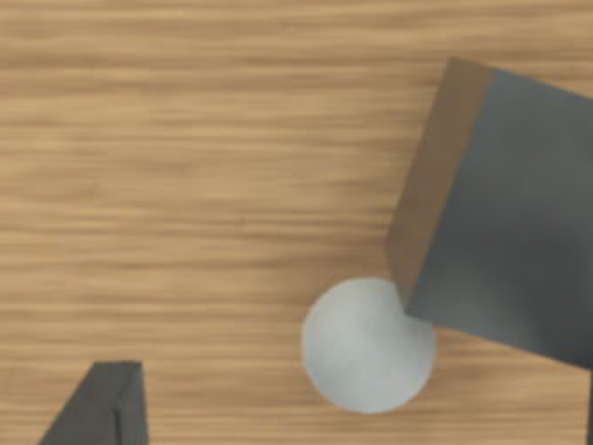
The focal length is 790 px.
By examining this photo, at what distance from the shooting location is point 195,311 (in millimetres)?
204

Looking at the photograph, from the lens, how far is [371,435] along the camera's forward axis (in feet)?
0.694

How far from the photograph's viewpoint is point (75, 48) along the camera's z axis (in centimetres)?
18.9

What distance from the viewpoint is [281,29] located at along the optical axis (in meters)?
0.187

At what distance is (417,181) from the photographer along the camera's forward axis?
179mm

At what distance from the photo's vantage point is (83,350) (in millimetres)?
208

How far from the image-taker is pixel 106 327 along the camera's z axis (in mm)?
206

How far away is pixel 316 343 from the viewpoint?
7.03 inches

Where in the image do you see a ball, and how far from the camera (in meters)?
[366, 346], 0.173 meters

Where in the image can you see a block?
[553, 216]
